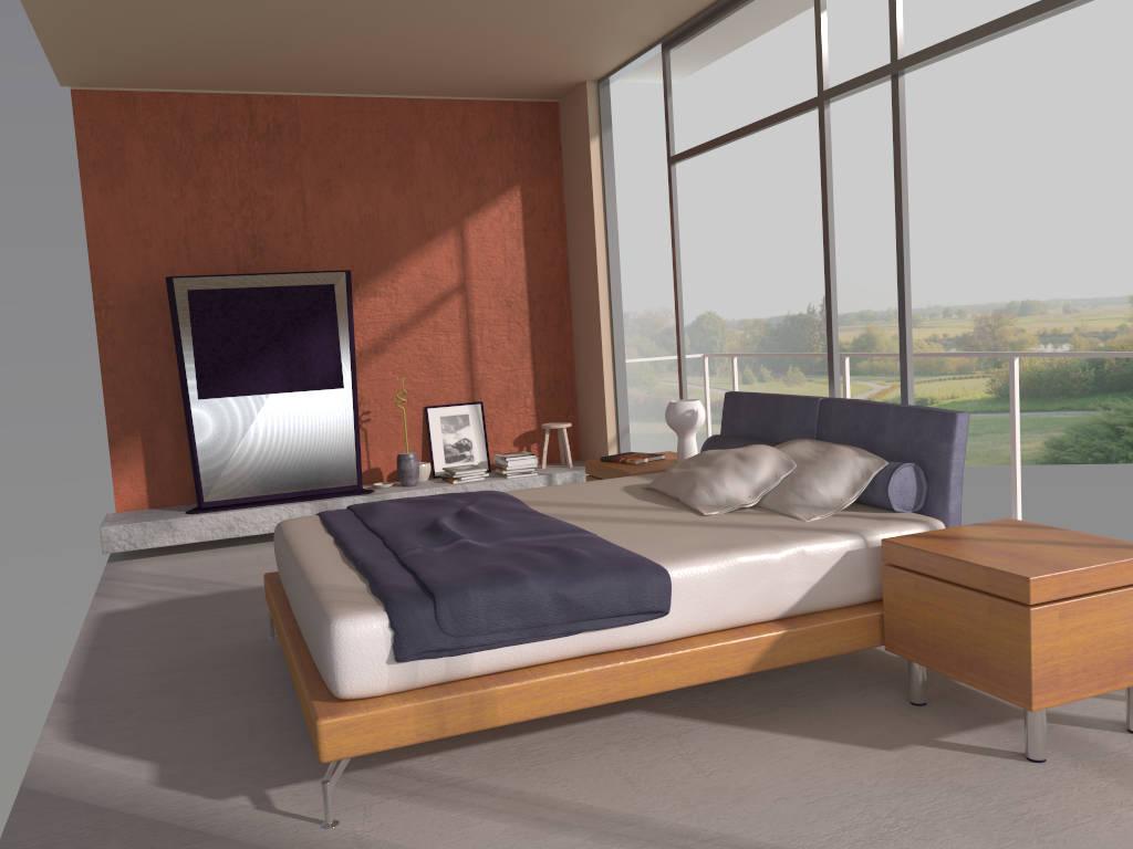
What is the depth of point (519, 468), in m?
7.440
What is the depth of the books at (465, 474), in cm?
733.4
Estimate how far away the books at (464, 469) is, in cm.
733.6
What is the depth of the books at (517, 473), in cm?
746.3
